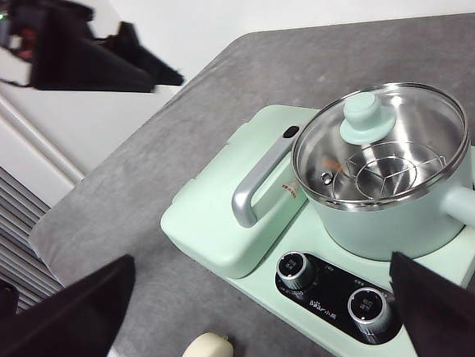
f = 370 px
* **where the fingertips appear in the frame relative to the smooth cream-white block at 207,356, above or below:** above
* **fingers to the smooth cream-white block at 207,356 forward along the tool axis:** 7 inches
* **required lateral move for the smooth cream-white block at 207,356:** left
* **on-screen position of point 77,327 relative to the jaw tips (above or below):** below
